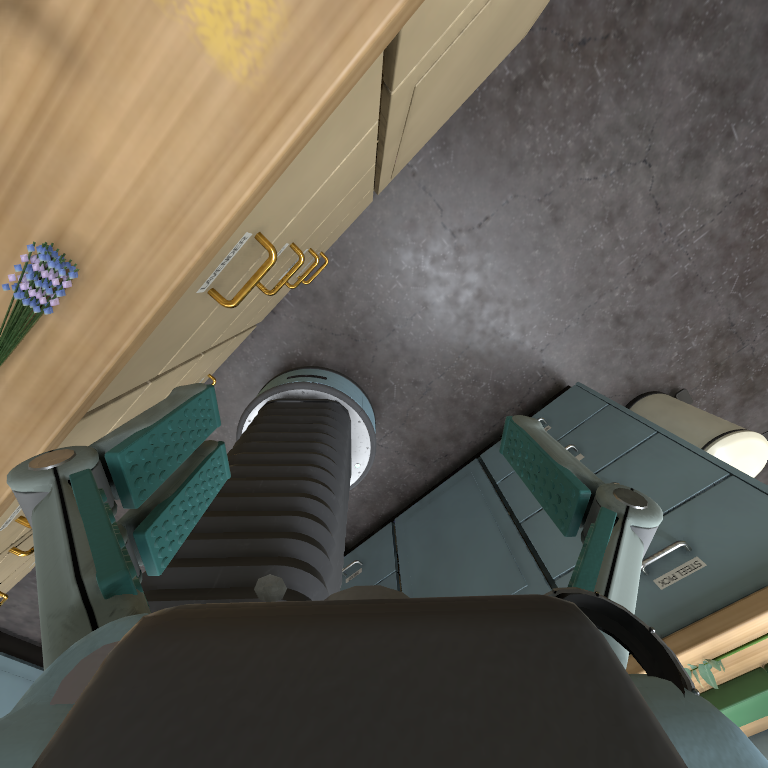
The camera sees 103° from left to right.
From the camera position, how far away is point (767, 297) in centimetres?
121.5

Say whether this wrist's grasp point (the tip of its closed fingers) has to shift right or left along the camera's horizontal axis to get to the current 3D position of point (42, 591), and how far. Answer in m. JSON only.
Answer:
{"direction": "left", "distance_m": 0.048}

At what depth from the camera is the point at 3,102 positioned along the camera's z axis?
225mm

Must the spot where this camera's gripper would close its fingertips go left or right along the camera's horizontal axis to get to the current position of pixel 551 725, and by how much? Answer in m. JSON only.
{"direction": "right", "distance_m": 0.016}

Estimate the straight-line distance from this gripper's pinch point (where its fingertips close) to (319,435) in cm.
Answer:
70.8

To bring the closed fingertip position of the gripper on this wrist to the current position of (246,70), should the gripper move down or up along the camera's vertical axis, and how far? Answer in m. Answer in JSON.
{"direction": "up", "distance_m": 0.256}

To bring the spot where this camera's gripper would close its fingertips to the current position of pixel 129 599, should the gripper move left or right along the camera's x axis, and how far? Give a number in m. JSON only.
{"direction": "left", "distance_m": 0.032}

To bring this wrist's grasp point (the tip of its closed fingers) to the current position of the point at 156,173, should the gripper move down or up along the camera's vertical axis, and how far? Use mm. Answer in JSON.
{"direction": "up", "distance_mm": 193}

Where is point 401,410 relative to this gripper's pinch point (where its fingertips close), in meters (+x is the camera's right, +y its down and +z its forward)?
(0.085, 0.095, 1.189)

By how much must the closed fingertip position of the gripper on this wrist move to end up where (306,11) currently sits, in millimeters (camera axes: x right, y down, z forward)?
(-48, -288, 85)

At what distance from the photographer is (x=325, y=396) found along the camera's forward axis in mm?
1015

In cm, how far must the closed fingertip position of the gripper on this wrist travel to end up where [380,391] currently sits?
115.1

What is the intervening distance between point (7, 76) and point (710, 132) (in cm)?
168.4

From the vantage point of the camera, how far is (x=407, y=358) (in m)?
1.234

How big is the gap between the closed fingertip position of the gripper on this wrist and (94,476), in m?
0.085

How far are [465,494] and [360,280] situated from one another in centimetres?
92.4

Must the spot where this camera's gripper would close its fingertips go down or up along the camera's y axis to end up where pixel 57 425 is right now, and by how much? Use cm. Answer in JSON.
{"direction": "down", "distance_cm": 2.3}

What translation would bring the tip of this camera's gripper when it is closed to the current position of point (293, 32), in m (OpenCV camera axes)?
(-0.058, -0.278, 0.088)

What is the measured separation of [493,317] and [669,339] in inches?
30.37

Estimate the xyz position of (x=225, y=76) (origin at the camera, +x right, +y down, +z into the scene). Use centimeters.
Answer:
(-11.9, -23.1, 22.6)
